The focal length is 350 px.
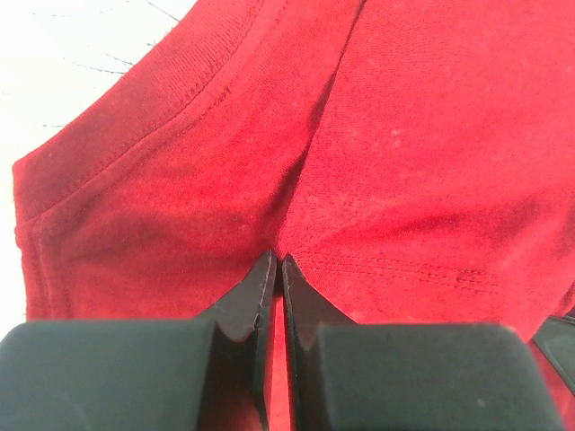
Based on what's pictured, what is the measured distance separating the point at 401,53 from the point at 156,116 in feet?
0.299

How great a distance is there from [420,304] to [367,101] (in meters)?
0.098

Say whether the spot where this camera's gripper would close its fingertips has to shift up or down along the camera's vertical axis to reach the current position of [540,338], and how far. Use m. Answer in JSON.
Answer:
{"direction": "down", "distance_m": 0.045}

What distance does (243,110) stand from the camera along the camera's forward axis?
126 millimetres

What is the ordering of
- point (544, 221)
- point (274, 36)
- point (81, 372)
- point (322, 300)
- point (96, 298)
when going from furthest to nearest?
point (544, 221)
point (96, 298)
point (274, 36)
point (322, 300)
point (81, 372)

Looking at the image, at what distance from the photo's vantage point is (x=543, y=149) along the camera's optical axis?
0.155m

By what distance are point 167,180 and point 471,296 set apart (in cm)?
14.9

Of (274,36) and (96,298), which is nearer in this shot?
(274,36)

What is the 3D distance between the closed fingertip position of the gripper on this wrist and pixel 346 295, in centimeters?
3.6

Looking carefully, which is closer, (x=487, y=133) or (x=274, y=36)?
(x=274, y=36)

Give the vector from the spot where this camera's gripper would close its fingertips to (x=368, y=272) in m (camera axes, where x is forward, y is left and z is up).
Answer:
(0.008, -0.041, -0.006)

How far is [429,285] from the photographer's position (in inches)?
6.49

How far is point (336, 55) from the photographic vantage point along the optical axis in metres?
0.128

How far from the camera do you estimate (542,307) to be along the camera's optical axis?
179 mm

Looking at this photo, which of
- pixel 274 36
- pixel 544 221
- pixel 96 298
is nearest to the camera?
pixel 274 36

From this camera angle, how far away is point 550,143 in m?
0.155

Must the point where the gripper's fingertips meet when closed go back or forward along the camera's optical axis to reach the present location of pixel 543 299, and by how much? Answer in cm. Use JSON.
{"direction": "forward", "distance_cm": 2.8}

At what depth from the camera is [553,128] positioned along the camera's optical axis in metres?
0.153

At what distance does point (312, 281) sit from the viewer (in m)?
0.152

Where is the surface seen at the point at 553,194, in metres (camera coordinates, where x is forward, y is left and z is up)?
(0.165, -0.129, 0.012)

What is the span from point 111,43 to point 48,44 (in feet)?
0.062

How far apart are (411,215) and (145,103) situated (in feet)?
0.373

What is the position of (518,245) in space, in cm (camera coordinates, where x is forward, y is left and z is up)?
(16.7, -11.4, -1.3)

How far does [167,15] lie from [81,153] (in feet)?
0.179

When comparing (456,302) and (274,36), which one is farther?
(456,302)

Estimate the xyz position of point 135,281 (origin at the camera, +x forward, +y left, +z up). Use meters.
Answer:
(0.141, 0.058, -0.025)

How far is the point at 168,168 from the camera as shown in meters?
0.127
